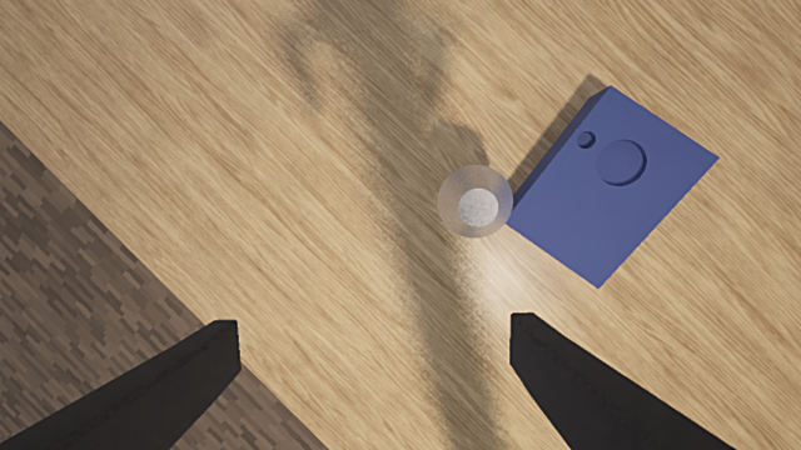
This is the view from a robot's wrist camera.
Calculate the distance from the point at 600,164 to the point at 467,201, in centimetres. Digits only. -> 19
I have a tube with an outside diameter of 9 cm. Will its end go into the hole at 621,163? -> No
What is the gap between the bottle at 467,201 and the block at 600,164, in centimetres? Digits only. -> 1
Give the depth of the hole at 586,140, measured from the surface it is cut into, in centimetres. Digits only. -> 1
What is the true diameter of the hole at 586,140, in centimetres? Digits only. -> 2
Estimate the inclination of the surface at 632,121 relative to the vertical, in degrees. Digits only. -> 90
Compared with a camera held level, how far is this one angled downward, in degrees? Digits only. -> 77
